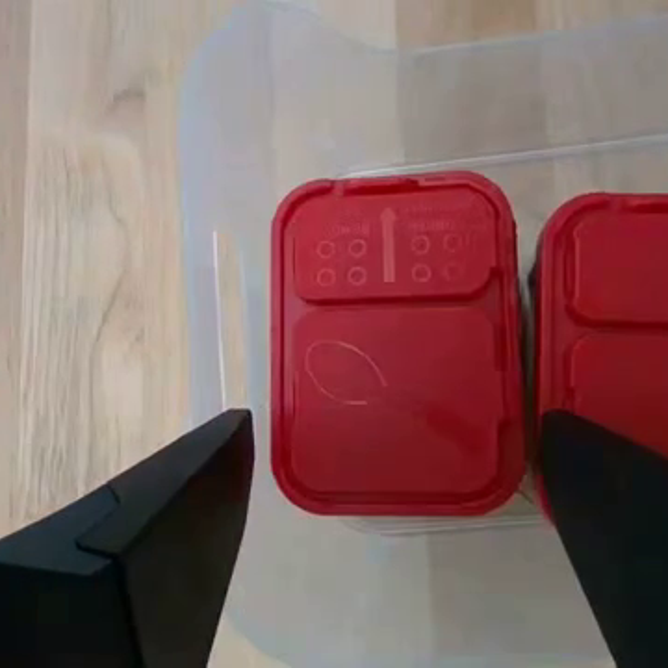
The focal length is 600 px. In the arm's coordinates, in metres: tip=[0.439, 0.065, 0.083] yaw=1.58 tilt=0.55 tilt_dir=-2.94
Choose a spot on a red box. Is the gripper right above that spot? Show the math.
Red box: at (396, 325)
Spot straight below the gripper: (396, 444)
Offset right in the image ≈ 0.001 m
Offset up in the image ≈ 0.021 m
Image right, in the arm's axes = (cos(yaw), sin(yaw)) = (cos(1.58), sin(1.58)) = (-0.009, 1.000)
Image up, in the arm's axes = (-sin(yaw), cos(yaw)) = (-1.000, -0.009)
Move = offset right × image right + offset up × image up = 0.001 × (-0.009, 1.000) + 0.021 × (-1.000, -0.009) = (-0.021, 0.001) m
New position = tip + move = (0.439, 0.065) + (-0.021, 0.001) = (0.418, 0.066) m
Length of the move = √((-0.021)² + 0.001²) = 0.021 m
Lined up (within 0.02 m)? 0.021 ≥ 0.02, so no
